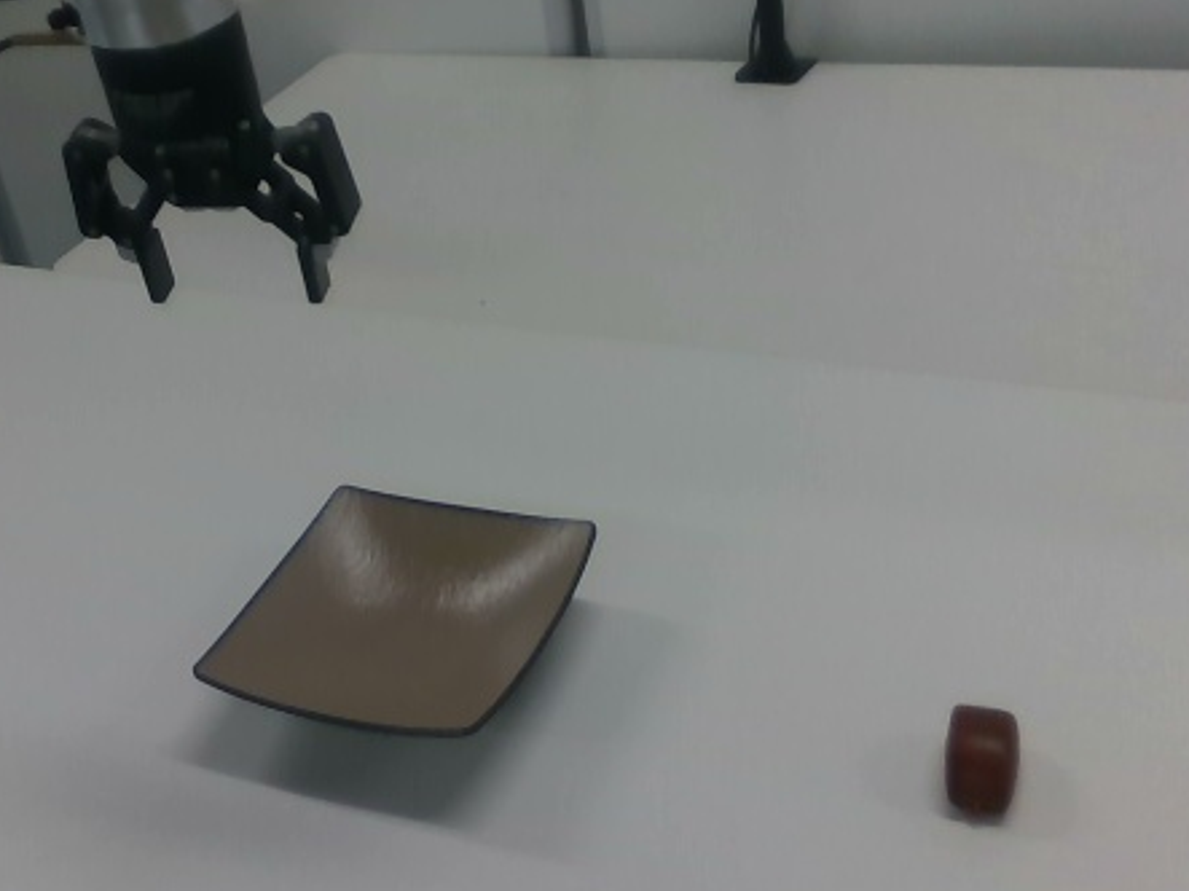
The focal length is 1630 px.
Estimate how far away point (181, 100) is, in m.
0.781
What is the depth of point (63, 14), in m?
0.762
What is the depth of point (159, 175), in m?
0.831
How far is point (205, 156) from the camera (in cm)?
82.7
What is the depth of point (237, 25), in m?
0.789
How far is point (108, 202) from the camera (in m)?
0.884
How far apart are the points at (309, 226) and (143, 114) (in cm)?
10.6
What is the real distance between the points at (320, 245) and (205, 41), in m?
0.127
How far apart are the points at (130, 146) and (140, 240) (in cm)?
5.8
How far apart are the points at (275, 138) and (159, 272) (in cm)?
12.0
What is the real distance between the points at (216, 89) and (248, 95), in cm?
2.3
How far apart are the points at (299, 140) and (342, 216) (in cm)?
4.7
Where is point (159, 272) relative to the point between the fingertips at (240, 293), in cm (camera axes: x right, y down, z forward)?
-4.4, -1.2, -0.1
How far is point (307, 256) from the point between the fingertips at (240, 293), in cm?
5.9
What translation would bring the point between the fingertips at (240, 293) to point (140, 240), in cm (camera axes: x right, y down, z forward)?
-5.0, -2.7, -2.5
